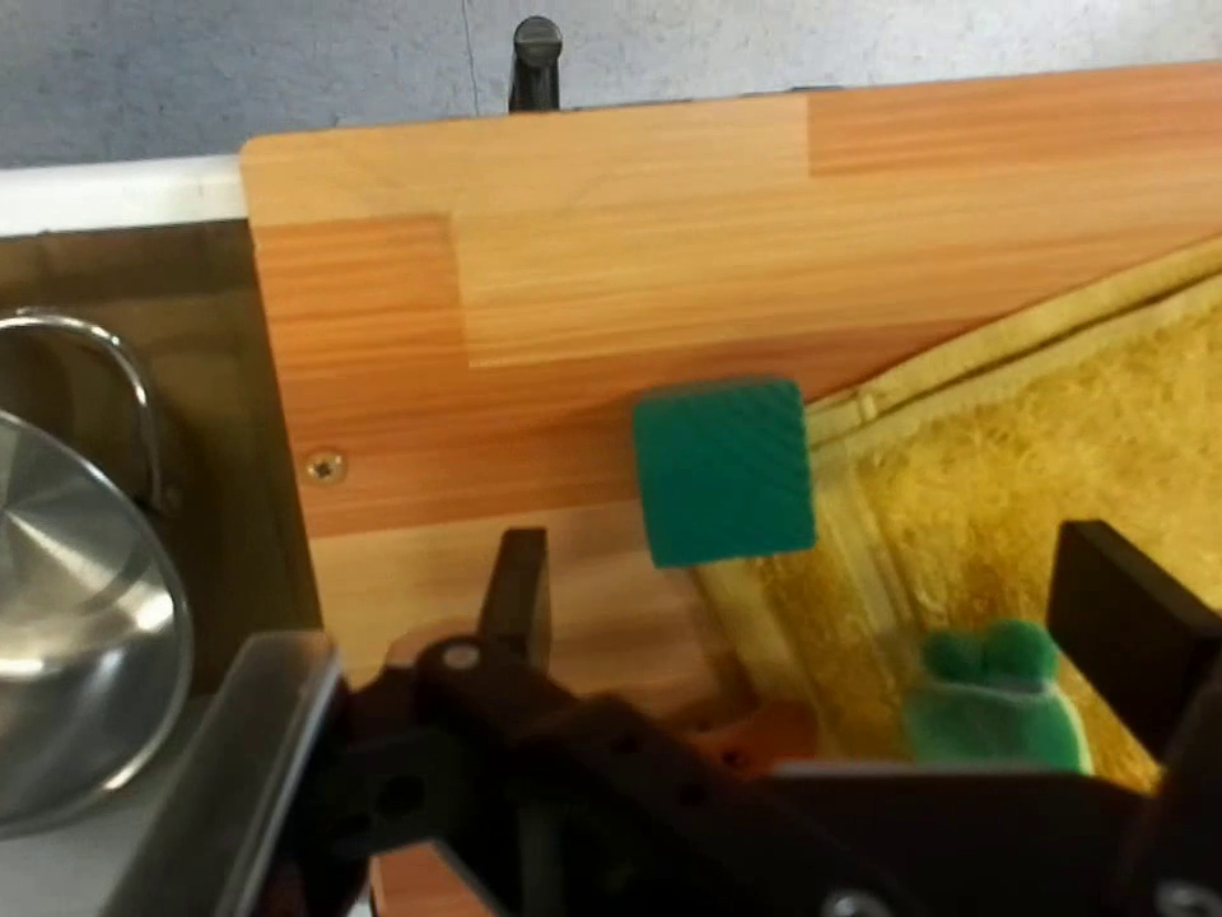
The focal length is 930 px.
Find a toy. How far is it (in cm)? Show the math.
Location: (990, 718)
Edges: (912, 691), (1066, 697)
Apparent size = sqrt((1066 - 912)^2 + (697 - 691)^2) = 154 px
Real size ≈ 2.9 cm
Distance from the camera = focal length * real size / apparent size = 930 * 2.9 / 154 = 17.5 cm
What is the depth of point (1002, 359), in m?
0.19
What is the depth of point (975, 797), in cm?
9.6
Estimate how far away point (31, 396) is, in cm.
24.2
